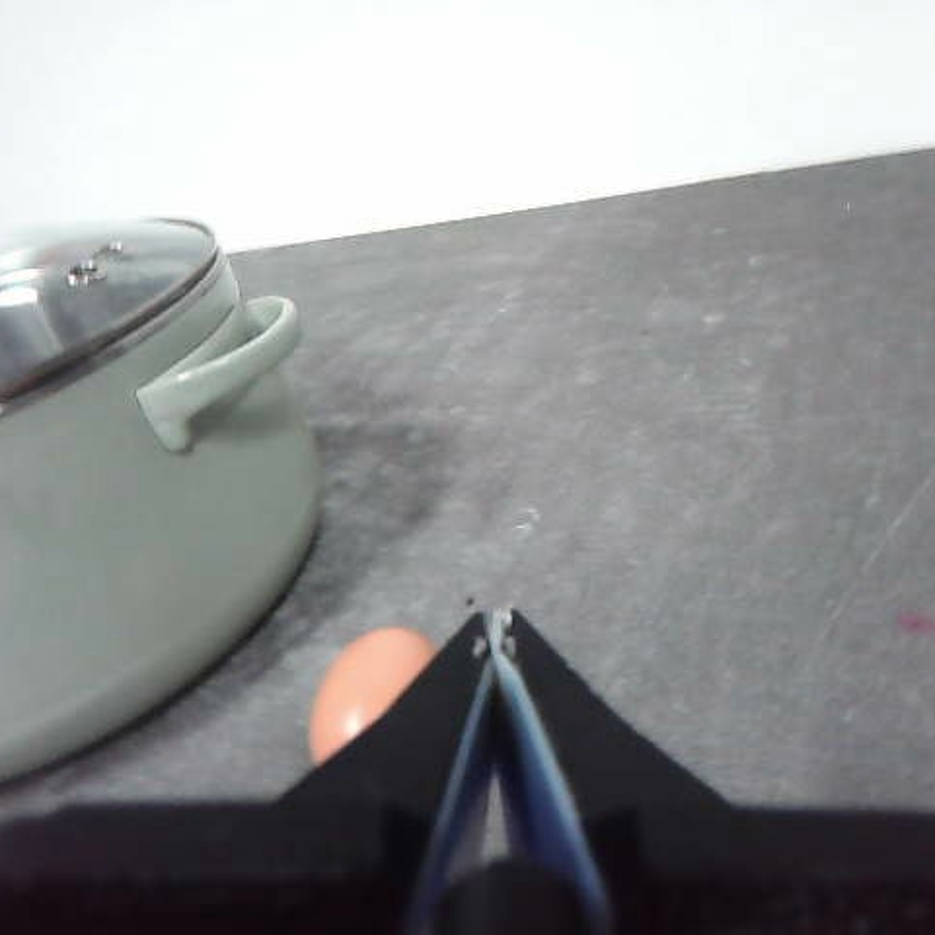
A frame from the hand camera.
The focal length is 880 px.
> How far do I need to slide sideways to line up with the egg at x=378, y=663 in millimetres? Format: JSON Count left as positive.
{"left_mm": 37}
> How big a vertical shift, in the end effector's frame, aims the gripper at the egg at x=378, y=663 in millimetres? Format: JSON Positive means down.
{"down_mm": 85}
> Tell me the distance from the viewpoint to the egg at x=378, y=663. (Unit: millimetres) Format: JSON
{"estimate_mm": 275}
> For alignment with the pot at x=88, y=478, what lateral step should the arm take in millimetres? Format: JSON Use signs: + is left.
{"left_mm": 129}
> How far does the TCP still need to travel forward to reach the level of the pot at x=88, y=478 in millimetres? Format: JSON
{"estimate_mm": 145}
